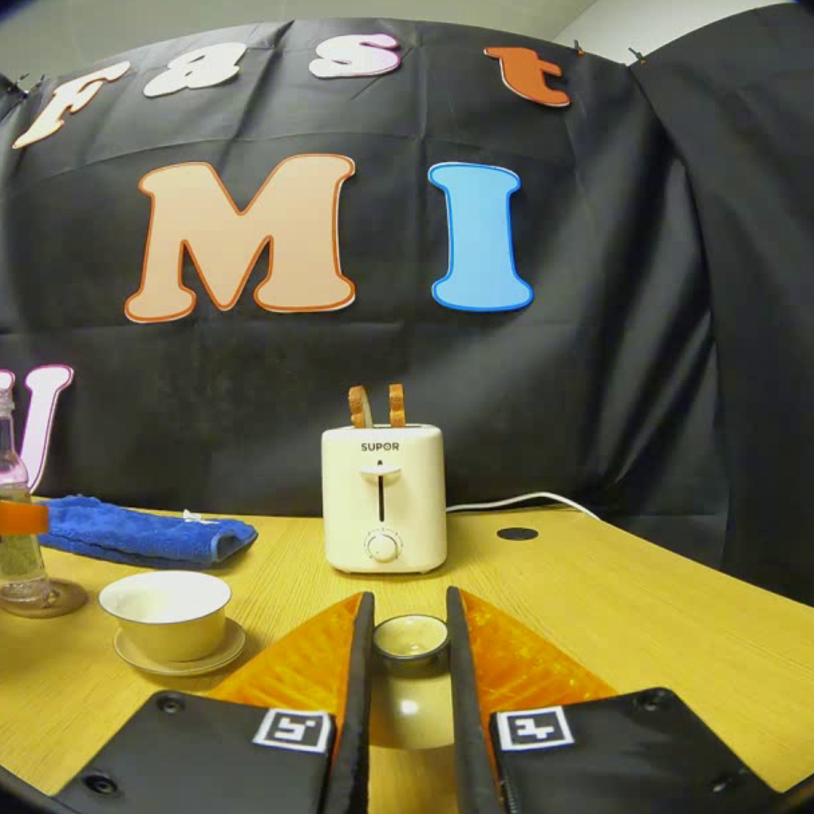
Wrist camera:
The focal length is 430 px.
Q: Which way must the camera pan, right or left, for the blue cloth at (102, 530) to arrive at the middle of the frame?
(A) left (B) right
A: A
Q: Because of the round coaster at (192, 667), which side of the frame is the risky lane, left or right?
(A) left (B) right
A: A
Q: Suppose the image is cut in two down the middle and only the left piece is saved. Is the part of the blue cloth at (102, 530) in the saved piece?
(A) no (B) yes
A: B
